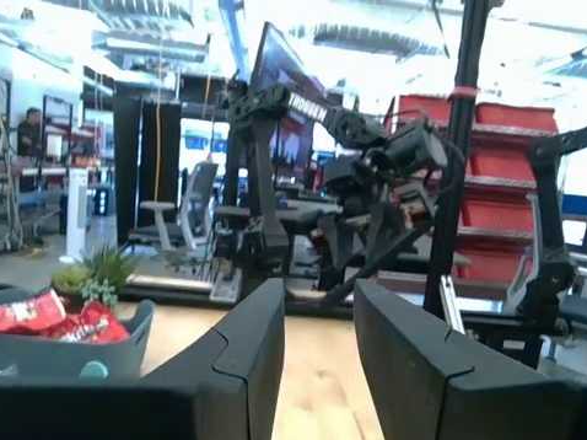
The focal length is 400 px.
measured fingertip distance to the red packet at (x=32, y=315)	42.9 centimeters
